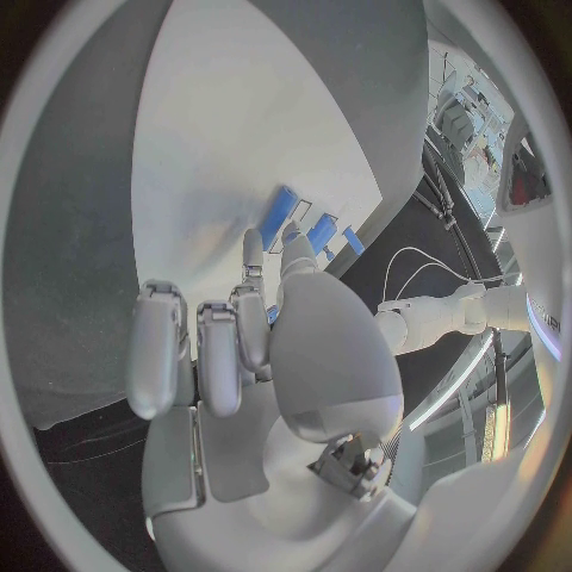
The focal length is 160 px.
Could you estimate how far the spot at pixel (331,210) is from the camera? about 8 inches
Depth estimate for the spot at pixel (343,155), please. about 5 inches
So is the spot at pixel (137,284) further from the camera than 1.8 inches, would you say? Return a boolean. true
